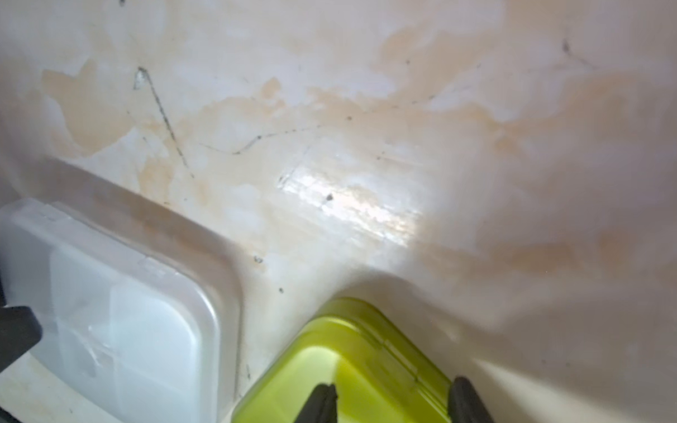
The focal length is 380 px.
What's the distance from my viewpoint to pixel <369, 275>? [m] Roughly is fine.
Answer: 0.11 m
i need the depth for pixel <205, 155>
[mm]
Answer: 128 mm
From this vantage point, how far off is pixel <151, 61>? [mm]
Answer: 126 mm
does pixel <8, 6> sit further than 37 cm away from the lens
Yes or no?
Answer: no
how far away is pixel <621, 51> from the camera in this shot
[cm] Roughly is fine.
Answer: 7 cm
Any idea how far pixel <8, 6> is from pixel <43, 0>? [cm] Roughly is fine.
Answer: 2 cm
